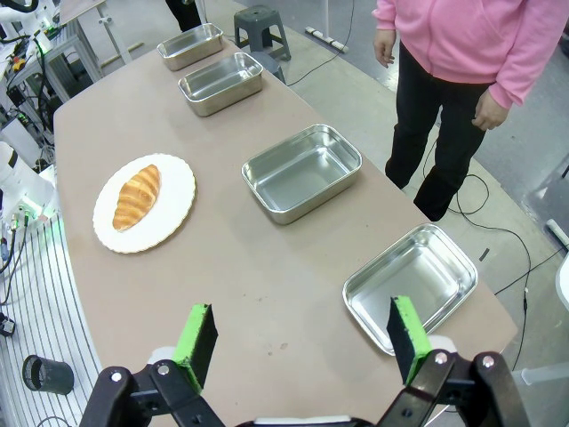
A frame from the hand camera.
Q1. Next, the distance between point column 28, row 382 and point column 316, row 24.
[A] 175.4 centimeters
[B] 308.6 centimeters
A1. B

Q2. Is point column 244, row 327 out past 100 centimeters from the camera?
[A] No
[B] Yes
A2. A

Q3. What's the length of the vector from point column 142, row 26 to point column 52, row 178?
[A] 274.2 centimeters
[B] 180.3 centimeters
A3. A

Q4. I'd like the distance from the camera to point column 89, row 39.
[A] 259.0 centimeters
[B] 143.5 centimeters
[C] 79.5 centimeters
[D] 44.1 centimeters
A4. A

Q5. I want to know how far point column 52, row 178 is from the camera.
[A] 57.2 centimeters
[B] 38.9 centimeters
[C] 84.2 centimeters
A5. C

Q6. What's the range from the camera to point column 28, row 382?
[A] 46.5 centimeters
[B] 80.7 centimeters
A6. A

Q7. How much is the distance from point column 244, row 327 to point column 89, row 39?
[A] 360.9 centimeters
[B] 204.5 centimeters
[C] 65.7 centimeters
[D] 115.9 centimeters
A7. A

